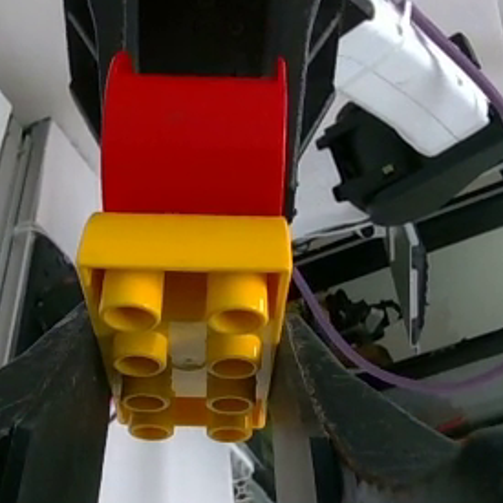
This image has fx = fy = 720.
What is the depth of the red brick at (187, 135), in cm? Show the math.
Physical size: about 3.1 cm
Edges: (103, 132), (286, 139)
Size in pixels = sqrt((286 - 103)^2 + (139 - 132)^2) = 183 px
Depth = focal length * physical size / size in pixels = 720 * 3.1 / 183 = 12.2 cm
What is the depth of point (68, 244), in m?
0.81
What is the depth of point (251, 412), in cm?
14.2
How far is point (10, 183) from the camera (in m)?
0.77
